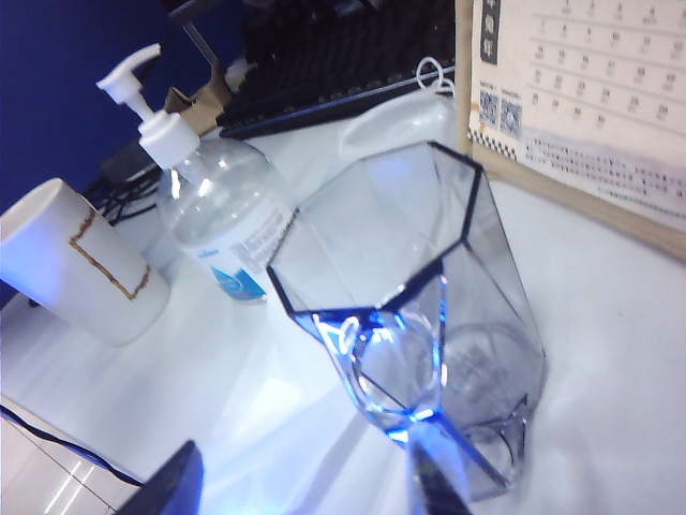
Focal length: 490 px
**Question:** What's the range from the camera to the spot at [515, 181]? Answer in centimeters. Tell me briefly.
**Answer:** Estimated at 28.6 cm.

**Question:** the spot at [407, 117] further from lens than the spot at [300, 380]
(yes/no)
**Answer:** Yes.

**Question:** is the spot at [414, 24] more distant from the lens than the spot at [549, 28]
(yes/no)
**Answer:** Yes.

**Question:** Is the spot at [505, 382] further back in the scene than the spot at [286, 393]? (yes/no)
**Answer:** No.

